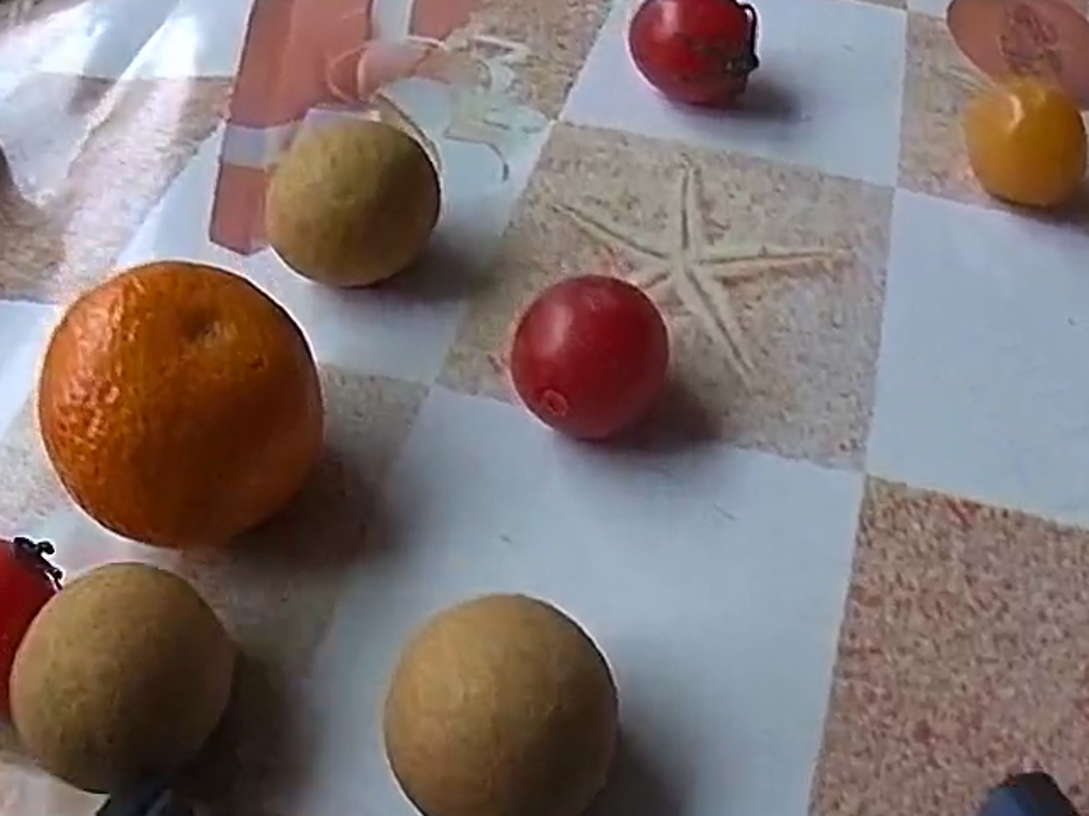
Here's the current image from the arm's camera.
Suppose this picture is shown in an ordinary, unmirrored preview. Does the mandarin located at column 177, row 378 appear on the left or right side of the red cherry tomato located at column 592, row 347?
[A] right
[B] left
B
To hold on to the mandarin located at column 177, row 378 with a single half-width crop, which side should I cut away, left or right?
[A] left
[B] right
B
